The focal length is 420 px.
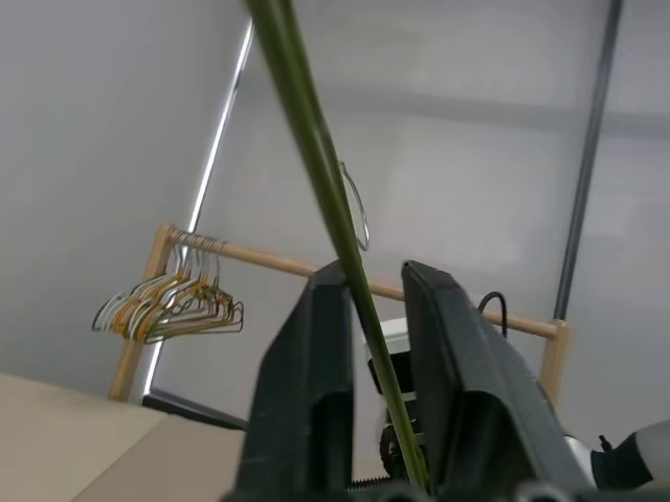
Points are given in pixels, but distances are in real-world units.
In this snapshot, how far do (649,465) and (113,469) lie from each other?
22.86 inches

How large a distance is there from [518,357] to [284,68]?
0.197 feet

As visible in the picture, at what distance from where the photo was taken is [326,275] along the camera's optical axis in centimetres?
8.4

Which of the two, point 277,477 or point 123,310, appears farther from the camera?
point 123,310

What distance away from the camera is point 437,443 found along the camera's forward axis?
71 millimetres

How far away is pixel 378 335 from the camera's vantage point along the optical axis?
0.302 ft

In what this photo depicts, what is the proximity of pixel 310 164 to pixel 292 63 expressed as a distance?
16mm

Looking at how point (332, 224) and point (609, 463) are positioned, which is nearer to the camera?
point (332, 224)

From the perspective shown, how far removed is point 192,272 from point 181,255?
0.04 meters

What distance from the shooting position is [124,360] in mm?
753

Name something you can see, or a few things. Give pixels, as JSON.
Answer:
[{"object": "wire", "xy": [313, 177]}]

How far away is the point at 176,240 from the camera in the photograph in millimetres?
796

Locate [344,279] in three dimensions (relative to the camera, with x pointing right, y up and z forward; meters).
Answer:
(0.002, -0.006, 0.084)

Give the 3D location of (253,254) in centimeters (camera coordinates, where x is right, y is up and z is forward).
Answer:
(-15.8, -0.5, 81.3)

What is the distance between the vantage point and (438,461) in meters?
0.07

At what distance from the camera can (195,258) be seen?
807 millimetres

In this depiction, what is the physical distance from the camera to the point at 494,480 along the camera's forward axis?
2.57 inches
